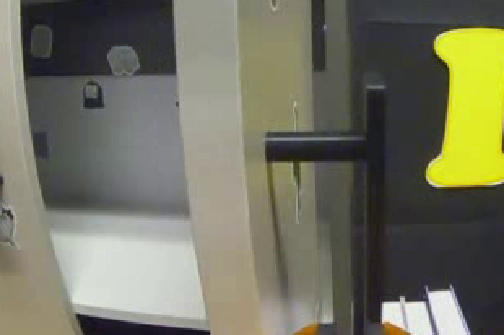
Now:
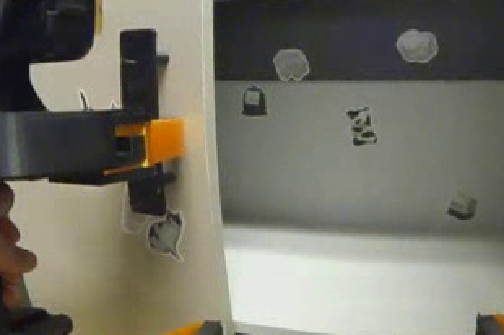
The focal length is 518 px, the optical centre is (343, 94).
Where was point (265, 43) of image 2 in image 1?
[99, 41]
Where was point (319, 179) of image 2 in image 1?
[151, 166]
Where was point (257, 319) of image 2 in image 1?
[95, 301]
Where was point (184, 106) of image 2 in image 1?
[2, 119]
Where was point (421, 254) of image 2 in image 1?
hidden
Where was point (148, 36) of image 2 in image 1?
out of view
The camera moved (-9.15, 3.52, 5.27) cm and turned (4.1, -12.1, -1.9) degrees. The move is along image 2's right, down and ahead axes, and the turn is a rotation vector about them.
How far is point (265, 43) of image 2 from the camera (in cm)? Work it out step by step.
Same point in image 1: (99, 41)
Lens distortion: too large to triangulate
Estimated depth ≈ 69.7 cm
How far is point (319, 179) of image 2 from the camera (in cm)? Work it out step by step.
Same point in image 1: (151, 166)
Lens distortion: too large to triangulate
Estimated depth ≈ 69.8 cm
